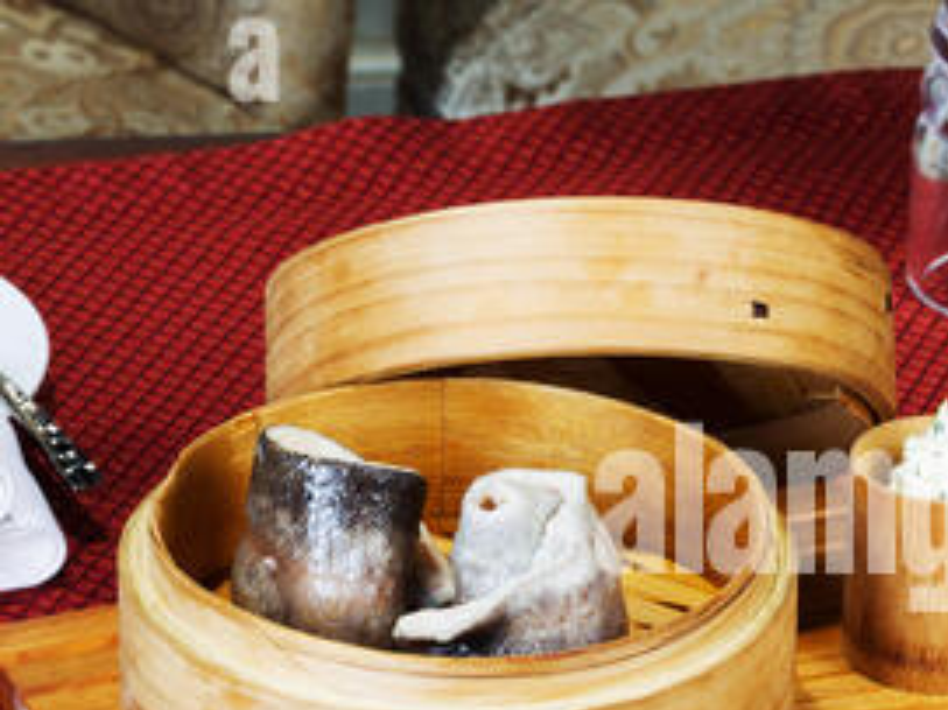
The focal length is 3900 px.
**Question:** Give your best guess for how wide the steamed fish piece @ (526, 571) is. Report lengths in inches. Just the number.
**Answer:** 2.1

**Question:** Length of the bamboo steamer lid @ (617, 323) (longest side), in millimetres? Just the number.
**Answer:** 173

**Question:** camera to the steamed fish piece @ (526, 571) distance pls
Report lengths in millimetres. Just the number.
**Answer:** 1005

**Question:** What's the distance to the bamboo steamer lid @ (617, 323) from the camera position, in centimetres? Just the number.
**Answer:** 107.5

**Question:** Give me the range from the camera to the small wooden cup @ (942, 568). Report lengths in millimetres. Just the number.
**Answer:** 1079

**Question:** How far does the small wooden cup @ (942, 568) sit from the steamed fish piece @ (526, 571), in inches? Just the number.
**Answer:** 5.2

